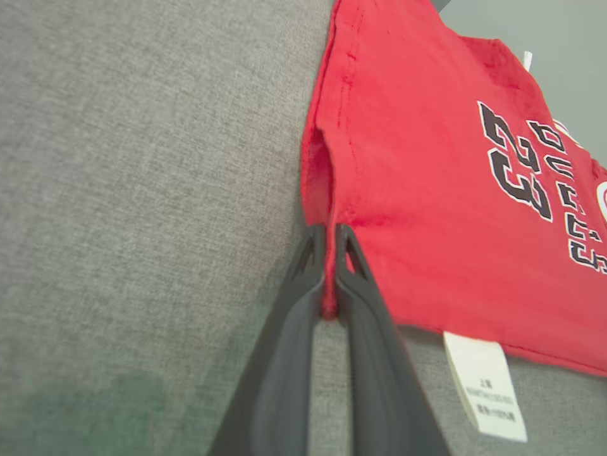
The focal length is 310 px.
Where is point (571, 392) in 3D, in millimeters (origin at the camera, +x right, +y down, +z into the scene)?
(168, 103, 184)

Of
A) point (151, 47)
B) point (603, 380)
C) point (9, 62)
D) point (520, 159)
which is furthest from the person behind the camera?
point (520, 159)

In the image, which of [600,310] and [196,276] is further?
[600,310]

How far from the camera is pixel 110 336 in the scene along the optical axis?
91 mm

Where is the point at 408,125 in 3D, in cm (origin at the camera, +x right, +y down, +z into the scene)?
(6.3, -6.3, 18.4)

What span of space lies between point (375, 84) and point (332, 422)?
0.175 m

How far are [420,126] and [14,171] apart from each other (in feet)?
0.634

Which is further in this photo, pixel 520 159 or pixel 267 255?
pixel 520 159

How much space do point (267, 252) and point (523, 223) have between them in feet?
0.629

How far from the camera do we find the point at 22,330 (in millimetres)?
82

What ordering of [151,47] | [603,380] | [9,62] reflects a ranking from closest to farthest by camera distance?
[9,62] → [151,47] → [603,380]

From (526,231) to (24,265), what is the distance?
0.860 feet

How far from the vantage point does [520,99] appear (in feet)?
1.000

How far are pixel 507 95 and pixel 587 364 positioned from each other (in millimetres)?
256

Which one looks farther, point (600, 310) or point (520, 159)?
point (520, 159)

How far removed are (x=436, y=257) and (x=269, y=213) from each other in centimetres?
8.7

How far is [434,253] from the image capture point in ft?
0.499

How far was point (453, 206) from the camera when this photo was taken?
175 millimetres

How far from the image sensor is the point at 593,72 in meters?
0.615

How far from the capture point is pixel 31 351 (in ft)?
0.270

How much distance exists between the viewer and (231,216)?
0.115 meters

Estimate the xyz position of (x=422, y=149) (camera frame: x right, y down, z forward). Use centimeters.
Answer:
(7.2, -4.7, 18.3)

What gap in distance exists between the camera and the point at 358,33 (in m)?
0.191
